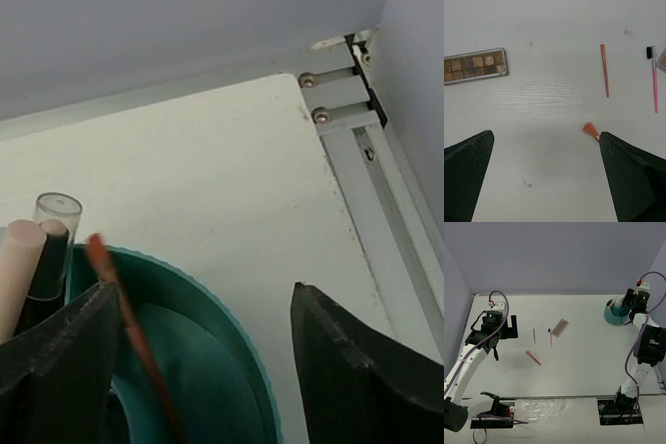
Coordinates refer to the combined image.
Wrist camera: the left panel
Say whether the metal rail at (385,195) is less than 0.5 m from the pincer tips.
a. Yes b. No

a

